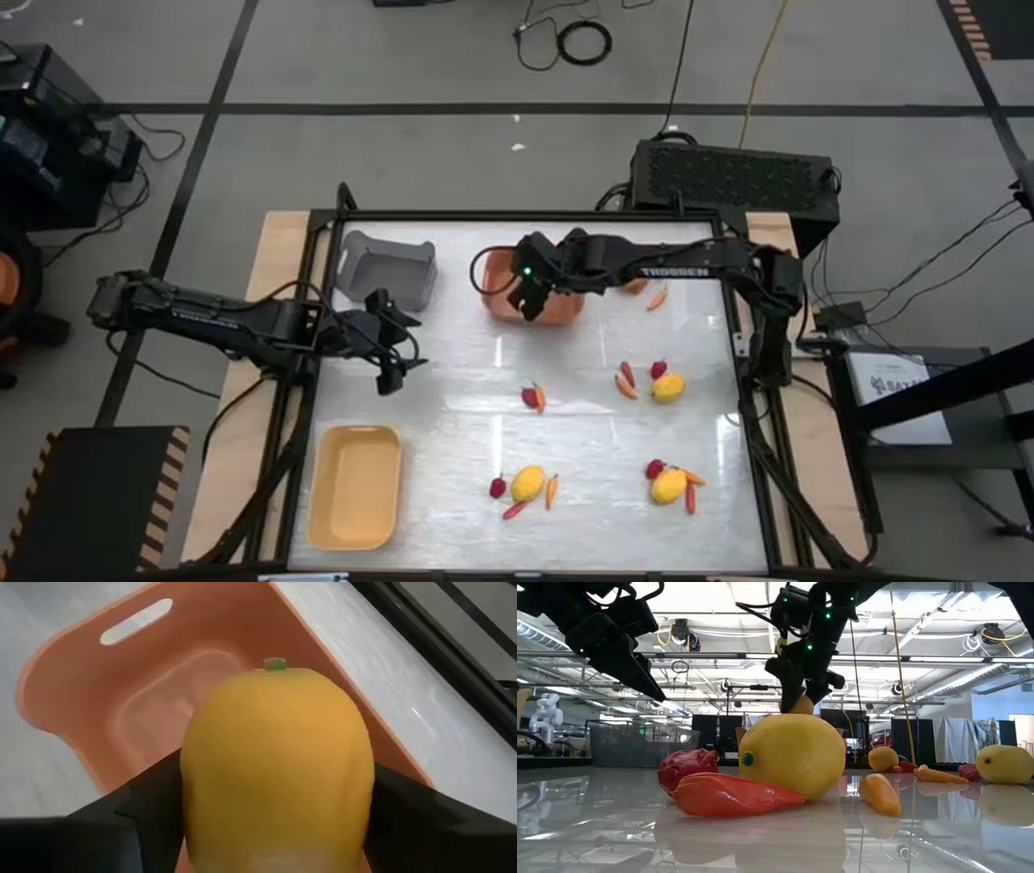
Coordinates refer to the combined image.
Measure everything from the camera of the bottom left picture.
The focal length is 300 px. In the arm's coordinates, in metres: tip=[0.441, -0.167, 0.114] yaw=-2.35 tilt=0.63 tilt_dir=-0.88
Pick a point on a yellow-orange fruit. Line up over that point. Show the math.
Yellow-orange fruit: at (275, 771)
Going straight down, the gripper lands at: (274, 760)
Offset right in the image: about -0.006 m
Offset up in the image: about -0.006 m
Image right, in the arm's axes = (cos(yaw), sin(yaw)) = (cos(-2.35), sin(-2.35)) = (-0.703, -0.711)
Image up, in the arm's axes = (-sin(yaw), cos(yaw)) = (0.711, -0.703)
Move = offset right * image right + offset up * image up = -0.006 * (-0.703, -0.711) + (-0.006) * (0.711, -0.703) = (0.000, 0.008) m
New position = tip + move = (0.441, -0.167) + (0.000, 0.008) = (0.441, -0.159) m
Distance to move = sqrt(0.000^2 + 0.008^2) = 0.008 m
Lined up to begin with (within 0.02 m)? 0.008 < 0.02, so yes
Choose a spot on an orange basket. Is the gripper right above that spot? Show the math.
Orange basket: at (88, 679)
Going straight down, the gripper lands at: (274, 760)
Offset right in the image: about -0.100 m
Offset up in the image: about 0.052 m
Image right, in the arm's axes = (cos(yaw), sin(yaw)) = (cos(-2.35), sin(-2.35)) = (-0.703, -0.711)
Image up, in the arm's axes = (-sin(yaw), cos(yaw)) = (0.711, -0.703)
Move = offset right * image right + offset up * image up = -0.100 * (-0.703, -0.711) + 0.052 * (0.711, -0.703) = (0.107, 0.035) m
New position = tip + move = (0.441, -0.167) + (0.107, 0.035) = (0.548, -0.132) m
Distance to move = sqrt(0.107^2 + 0.035^2) = 0.113 m
Lined up (within 0.02 m)? 0.113 >= 0.02, so no
